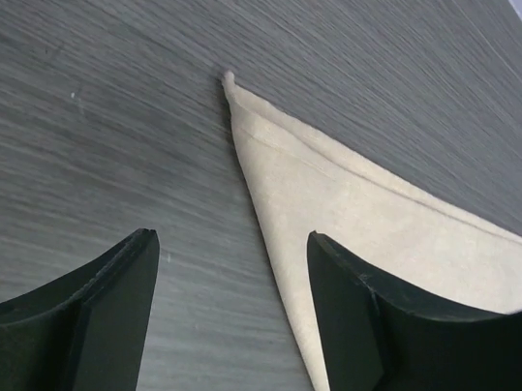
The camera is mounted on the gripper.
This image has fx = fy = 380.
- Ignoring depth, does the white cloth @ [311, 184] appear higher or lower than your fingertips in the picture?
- Higher.
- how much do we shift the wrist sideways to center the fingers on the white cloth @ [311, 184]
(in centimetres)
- Right 4.6 cm.
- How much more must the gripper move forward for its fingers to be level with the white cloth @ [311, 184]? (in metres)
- 0.066 m.
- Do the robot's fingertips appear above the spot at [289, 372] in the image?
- Yes.
